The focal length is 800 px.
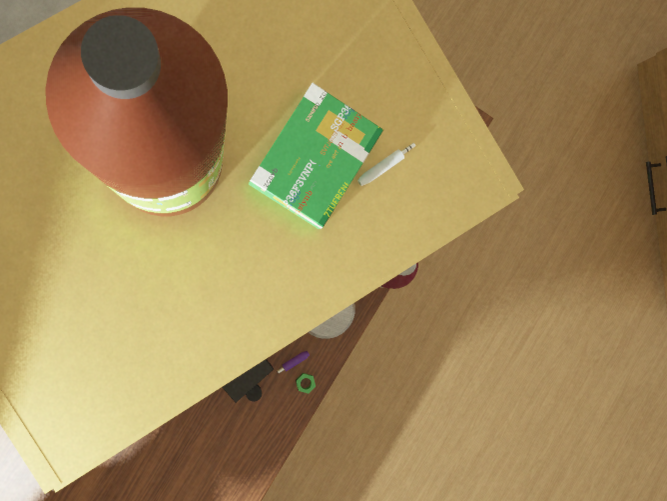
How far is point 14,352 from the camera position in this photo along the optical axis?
602 millimetres

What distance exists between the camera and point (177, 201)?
0.512 metres

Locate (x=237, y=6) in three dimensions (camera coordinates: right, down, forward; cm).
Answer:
(-7.7, -19.4, 63.4)

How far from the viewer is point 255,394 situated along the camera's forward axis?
3.732 feet

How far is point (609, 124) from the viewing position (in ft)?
6.398

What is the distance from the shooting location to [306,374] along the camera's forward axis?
1.162 metres

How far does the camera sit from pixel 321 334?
114.4 centimetres

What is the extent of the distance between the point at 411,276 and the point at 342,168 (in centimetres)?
45.5

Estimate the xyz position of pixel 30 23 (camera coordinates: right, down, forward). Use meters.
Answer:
(-0.279, -0.209, 0.733)

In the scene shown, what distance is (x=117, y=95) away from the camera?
324 mm

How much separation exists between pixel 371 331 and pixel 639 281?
2.216ft

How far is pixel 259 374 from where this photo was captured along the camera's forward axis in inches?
43.47

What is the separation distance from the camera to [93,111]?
13.77 inches

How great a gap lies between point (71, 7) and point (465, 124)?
326 millimetres

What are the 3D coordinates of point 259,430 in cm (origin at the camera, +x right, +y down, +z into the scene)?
(-10.9, 26.3, 116.3)
